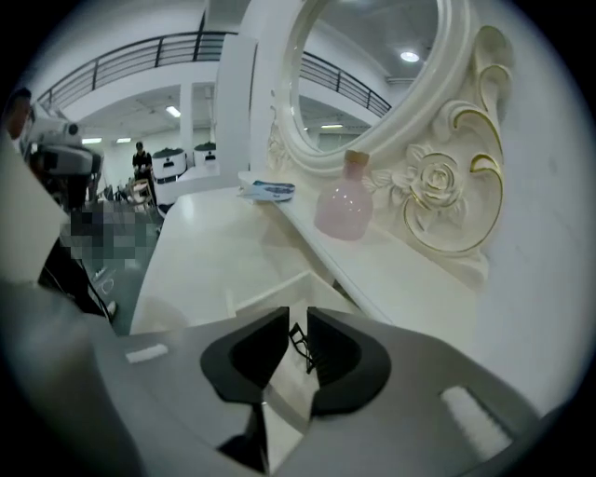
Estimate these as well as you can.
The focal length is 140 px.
the bottle distance from viewpoint: 16 cm
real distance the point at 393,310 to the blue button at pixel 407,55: No blue button visible
distance camera to the drawer at pixel 291,294: 15 cm
3D distance between the point at 418,197 and the point at 190,278: 36 cm
